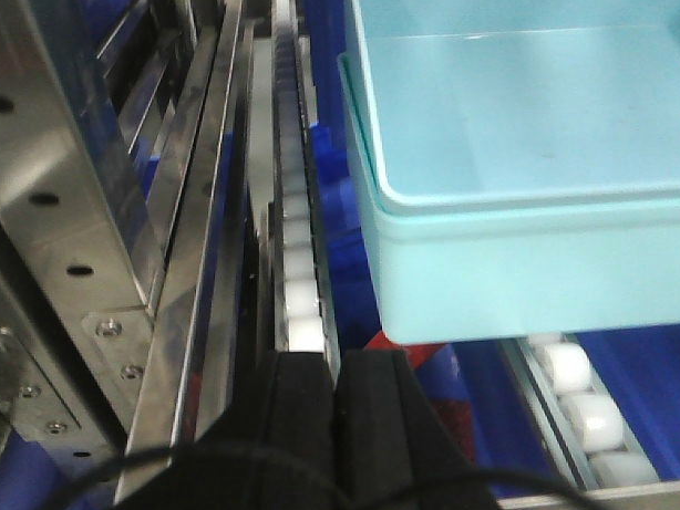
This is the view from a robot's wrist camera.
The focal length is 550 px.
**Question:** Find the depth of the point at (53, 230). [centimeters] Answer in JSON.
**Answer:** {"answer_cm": 25.4}

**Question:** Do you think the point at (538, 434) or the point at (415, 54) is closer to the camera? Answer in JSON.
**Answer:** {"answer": "point at (538, 434)"}

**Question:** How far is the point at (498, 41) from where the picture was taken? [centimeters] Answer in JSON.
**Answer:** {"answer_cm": 43.5}

